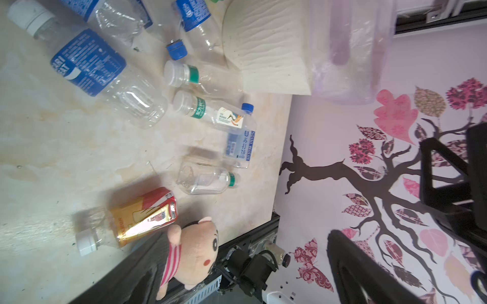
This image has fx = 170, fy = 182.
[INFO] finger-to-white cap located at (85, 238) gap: 26.7 cm
